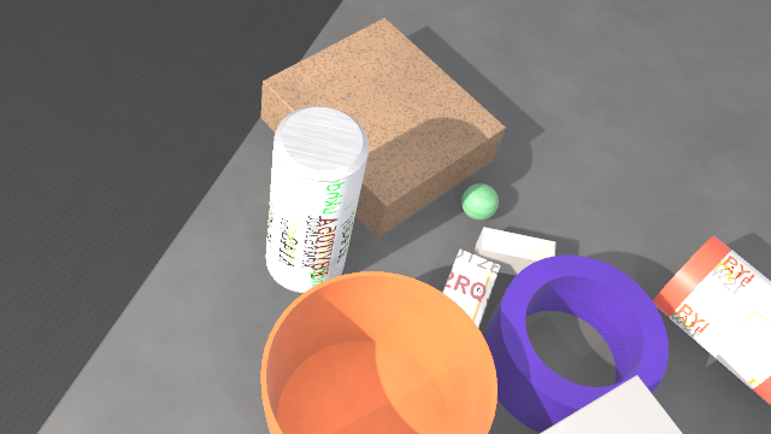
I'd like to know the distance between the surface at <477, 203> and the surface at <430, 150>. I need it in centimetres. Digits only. 5.0
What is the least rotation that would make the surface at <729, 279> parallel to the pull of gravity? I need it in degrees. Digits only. 78
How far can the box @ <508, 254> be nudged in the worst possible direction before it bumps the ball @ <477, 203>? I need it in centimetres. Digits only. 1.6
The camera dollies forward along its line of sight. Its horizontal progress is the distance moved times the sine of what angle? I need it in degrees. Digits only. 35
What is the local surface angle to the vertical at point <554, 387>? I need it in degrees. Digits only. 90
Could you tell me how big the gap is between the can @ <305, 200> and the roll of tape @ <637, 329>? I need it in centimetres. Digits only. 10.3
